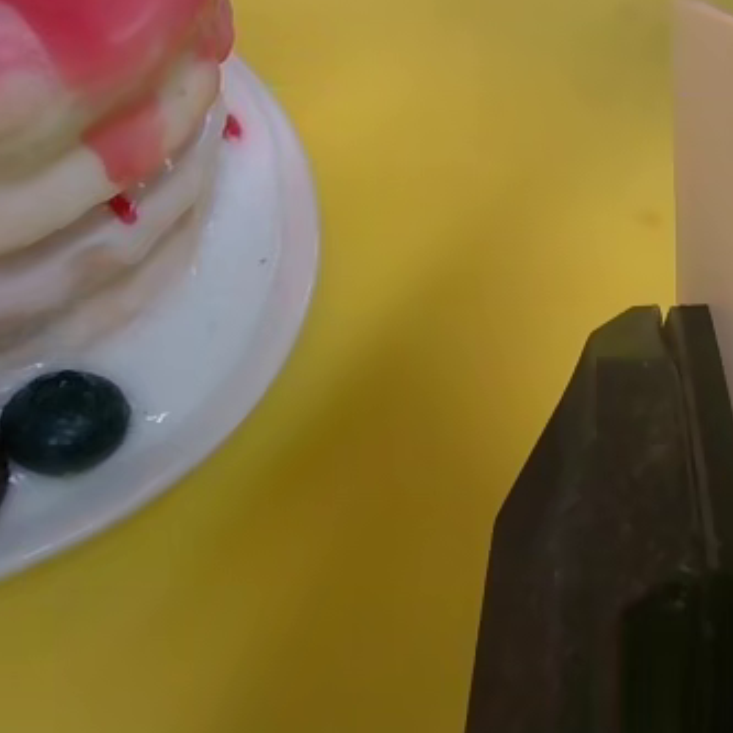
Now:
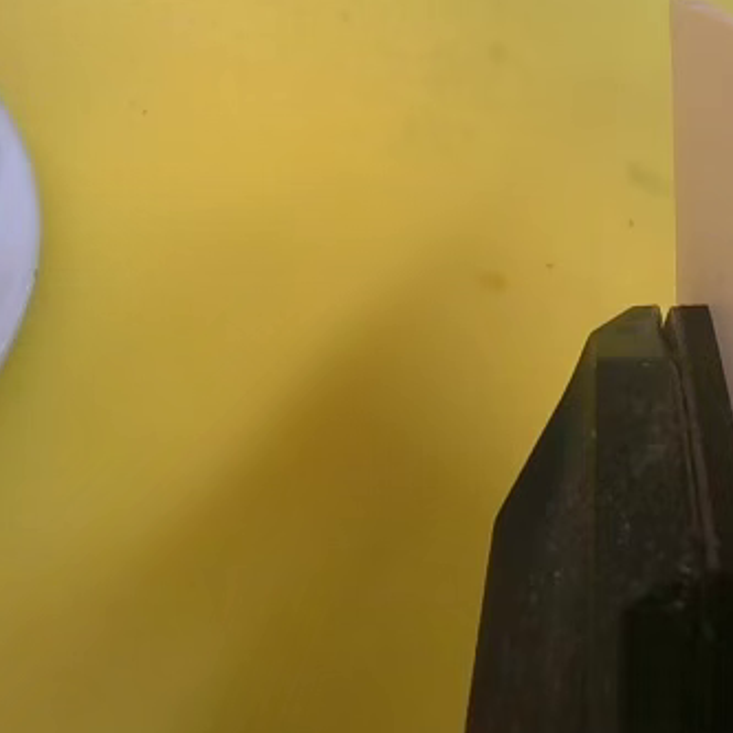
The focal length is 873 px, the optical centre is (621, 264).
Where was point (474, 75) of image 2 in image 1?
[609, 33]
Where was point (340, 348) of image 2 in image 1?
[538, 279]
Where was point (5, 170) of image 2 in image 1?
[283, 144]
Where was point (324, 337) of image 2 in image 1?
[525, 270]
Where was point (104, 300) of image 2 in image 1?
[355, 246]
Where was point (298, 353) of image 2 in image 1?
[507, 283]
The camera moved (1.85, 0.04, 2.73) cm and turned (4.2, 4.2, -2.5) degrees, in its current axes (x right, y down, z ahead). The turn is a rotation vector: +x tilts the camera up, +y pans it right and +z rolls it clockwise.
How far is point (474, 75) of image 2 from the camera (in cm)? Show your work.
Same point in image 1: (609, 33)
Lens distortion: small
With the camera's turn undone = (609, 33) rotated by (-4.2, -4.2, 2.5) degrees = (554, 98)
Disparity in x = 554 - 474 = 80 px
Pixels from centre = 554 - 621 = -67 px
Depth = (focal length * move right - pixels from centre * move ahead) / disparity = (873 * 1.85 - (-67) * 2.73) / 80 = (1615.05 - (-182.91)) / 80 = 1797.96 / 80 = 22.5 cm
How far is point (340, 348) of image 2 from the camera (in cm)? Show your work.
Same point in image 1: (538, 279)
Lens distortion: small
With the camera's turn undone = (538, 279) rotated by (-4.2, -4.2, 2.5) degrees = (470, 339)
Disparity in x = 470 - 340 = 130 px
Pixels from centre = 470 - 621 = -151 px
Depth = (focal length * move right - pixels from centre * move ahead) / disparity = (873 * 1.85 - (-151) * 2.73) / 130 = (1615.05 - (-412.23)) / 130 = 2027.28 / 130 = 15.6 cm
